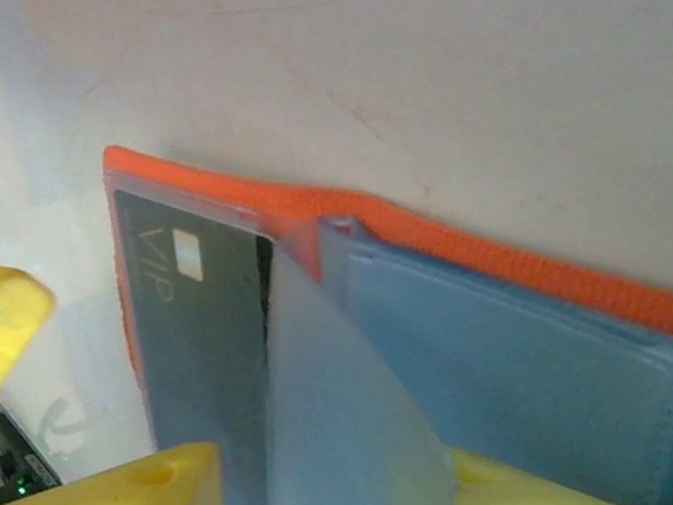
(1) How far from the camera would you say pixel 545,299 is?
Options: 9.0 centimeters | 3.2 centimeters | 5.4 centimeters
Solution: 9.0 centimeters
(2) Of pixel 508,24 and pixel 299,159, is the latter farther from the camera?
Options: Yes | No
Solution: Yes
(3) How far back from pixel 564,435 is pixel 88,413 along the optical axis?
Options: 12.3 centimeters | 20.5 centimeters
Solution: 20.5 centimeters
(4) Give me the range from the camera to pixel 186,451.
Options: 3.2 centimeters | 5.2 centimeters | 2.0 centimeters | 8.5 centimeters
Solution: 8.5 centimeters
(5) Range to pixel 480,421?
Options: 16.7 centimeters | 10.3 centimeters
Solution: 10.3 centimeters
(6) Could you work out the distance between pixel 564,435 and pixel 299,159?
Options: 3.6 centimeters | 6.8 centimeters | 13.0 centimeters
Solution: 6.8 centimeters
